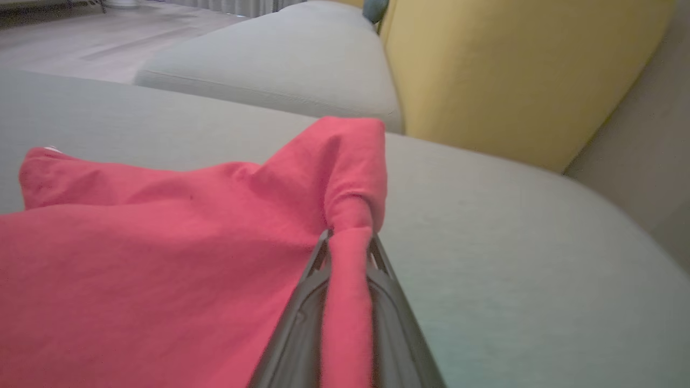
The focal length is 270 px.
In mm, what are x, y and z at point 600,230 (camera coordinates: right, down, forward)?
(279, 16, 282)

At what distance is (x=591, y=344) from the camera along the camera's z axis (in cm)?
16.7

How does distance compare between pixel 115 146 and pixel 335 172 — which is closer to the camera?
pixel 335 172

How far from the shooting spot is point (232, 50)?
0.56 meters

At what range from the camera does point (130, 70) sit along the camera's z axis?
1316 mm

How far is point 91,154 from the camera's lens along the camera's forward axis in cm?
20.4

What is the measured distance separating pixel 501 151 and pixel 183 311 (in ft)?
1.76

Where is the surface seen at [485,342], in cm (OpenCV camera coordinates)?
(8.2, 7.4, 15.4)

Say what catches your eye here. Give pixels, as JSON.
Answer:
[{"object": "red garment", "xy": [161, 243]}]

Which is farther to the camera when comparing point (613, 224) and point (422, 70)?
point (422, 70)

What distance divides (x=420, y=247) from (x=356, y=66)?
620mm

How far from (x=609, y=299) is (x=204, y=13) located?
383.0 centimetres

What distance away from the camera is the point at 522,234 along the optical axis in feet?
0.78

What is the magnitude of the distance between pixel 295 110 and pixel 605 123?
55.8 centimetres

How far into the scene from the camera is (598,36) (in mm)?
357

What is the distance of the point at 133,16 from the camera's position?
2198 mm

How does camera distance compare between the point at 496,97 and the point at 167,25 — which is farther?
the point at 167,25

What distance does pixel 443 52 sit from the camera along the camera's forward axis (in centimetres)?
43.6
